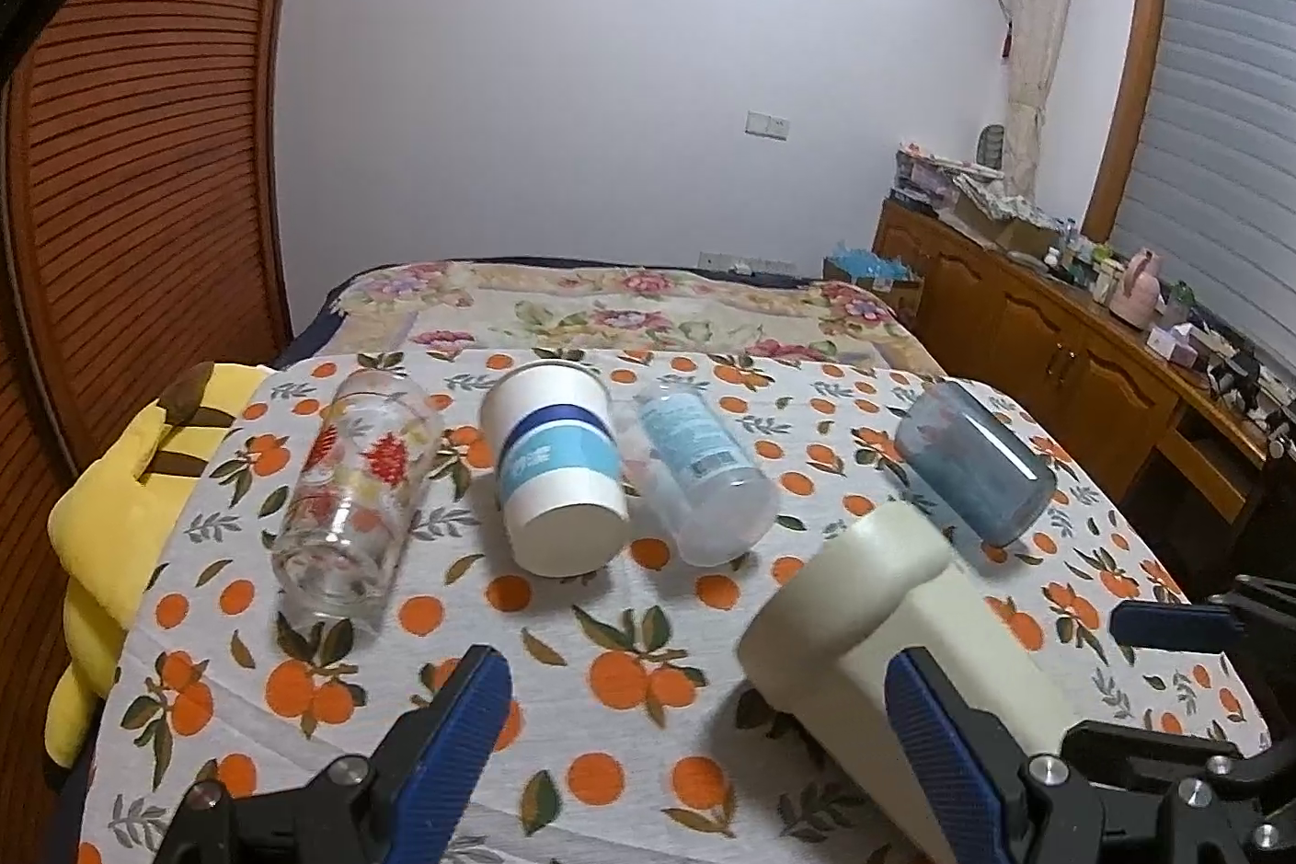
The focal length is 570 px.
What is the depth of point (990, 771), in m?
0.073
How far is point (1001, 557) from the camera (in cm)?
32.5
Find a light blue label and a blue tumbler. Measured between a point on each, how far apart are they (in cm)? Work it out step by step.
Light blue label: at (559, 445), depth: about 23.5 cm
Blue tumbler: at (953, 442), depth: about 32.4 cm
Offset in the image plane: about 21.7 cm
Depth offset = 32.4 - 23.5 = 8.9 cm
Straight-line distance = sqrt(offset in the image plane^2 + depth offset^2) = sqrt(21.7^2 + 8.9^2) = 23.5 cm
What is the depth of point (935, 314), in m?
1.893
